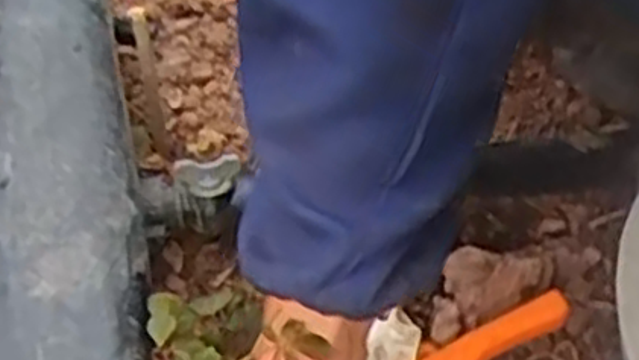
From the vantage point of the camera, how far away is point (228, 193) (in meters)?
0.61

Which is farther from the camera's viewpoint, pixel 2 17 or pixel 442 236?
pixel 2 17

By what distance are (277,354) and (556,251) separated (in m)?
0.25

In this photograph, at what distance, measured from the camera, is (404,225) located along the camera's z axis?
444 millimetres

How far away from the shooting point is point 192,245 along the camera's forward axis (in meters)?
0.65

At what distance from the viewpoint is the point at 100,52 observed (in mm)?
617

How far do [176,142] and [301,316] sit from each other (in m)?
0.28

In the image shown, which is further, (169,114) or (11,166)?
(169,114)

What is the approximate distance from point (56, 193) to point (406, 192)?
20.4 centimetres

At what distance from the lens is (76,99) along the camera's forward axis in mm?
577

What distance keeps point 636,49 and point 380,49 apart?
0.25 metres

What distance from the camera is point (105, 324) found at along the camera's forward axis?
18.70 inches

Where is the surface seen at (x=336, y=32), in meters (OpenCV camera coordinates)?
(0.007, -0.066, 0.432)

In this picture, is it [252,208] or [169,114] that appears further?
[169,114]

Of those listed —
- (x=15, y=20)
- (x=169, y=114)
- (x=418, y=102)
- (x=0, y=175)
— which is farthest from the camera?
(x=169, y=114)

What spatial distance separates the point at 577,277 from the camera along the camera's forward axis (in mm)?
633

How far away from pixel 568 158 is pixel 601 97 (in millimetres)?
151

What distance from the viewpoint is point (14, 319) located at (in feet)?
1.56

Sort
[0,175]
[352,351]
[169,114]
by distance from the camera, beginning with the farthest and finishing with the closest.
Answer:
[169,114] > [0,175] > [352,351]

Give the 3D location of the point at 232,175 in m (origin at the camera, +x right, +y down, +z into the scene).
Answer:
(-0.055, -0.003, 0.607)

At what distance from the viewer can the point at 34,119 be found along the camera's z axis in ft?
1.84

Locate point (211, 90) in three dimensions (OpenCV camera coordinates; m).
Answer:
(-0.085, -0.070, 0.750)
